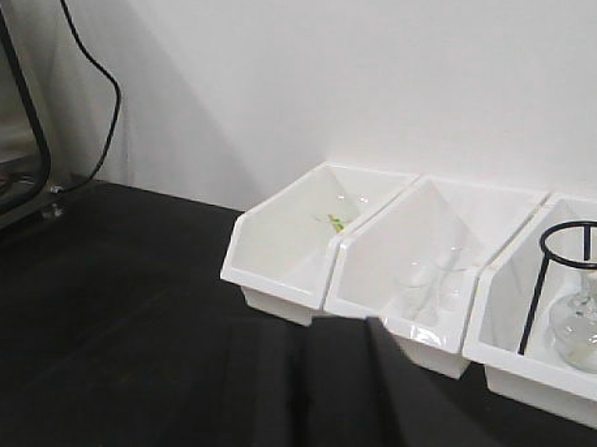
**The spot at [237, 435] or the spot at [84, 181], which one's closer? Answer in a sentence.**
The spot at [237, 435] is closest.

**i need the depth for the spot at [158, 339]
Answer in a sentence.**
The depth is 0.796 m.

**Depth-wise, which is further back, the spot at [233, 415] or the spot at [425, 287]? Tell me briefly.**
Probably the spot at [425, 287].

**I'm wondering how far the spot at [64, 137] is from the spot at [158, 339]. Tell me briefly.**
About 0.701 m.

